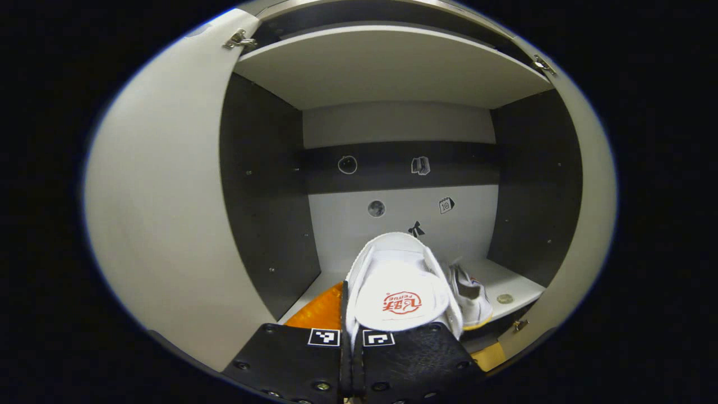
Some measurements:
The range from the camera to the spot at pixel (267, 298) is 18.8 centimetres.
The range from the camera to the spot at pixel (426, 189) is 37.8 centimetres.
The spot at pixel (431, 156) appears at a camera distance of 35.9 centimetres.
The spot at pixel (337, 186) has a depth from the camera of 38.8 centimetres.
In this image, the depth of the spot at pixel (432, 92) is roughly 27.2 centimetres.
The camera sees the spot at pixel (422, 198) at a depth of 38.4 centimetres.
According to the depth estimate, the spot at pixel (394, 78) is 22.8 centimetres from the camera.
